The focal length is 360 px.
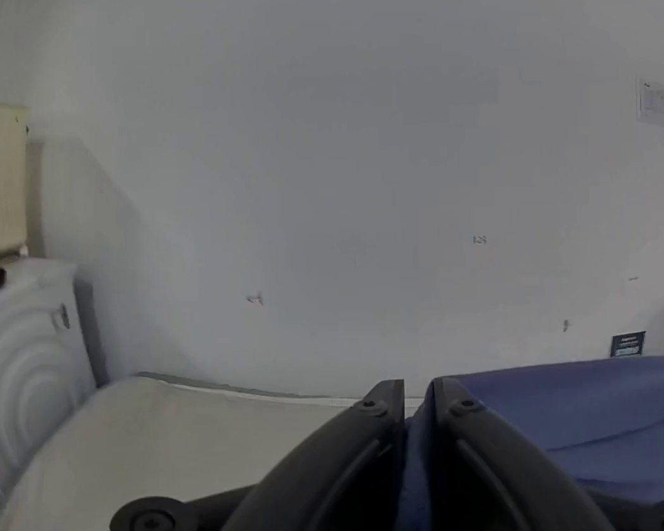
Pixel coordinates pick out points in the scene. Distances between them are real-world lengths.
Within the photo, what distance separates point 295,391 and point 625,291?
1182 mm

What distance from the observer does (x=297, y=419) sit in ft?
2.940

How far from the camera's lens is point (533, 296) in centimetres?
98.2

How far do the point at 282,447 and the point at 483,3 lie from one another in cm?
131.0

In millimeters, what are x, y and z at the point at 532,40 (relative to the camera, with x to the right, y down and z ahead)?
(566, -673, 795)

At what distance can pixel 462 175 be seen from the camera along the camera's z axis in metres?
0.917

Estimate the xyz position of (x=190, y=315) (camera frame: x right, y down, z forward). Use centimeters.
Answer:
(-45.3, 16.1, 109.4)

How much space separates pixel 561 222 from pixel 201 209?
1.077 metres

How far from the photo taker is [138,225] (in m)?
1.045

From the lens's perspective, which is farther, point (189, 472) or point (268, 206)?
point (268, 206)

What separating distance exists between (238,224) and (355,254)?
1.131 feet

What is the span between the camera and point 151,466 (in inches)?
26.39

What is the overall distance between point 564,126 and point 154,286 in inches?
53.89

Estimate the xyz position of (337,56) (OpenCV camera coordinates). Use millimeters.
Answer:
(-8, -565, 872)

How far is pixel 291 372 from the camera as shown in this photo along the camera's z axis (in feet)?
3.616

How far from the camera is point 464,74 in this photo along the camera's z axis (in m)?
0.847

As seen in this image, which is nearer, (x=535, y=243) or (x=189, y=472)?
(x=189, y=472)

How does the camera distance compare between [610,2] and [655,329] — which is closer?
[610,2]

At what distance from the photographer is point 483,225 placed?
0.945 m

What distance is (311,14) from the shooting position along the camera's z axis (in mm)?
848

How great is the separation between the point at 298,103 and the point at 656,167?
3.986ft
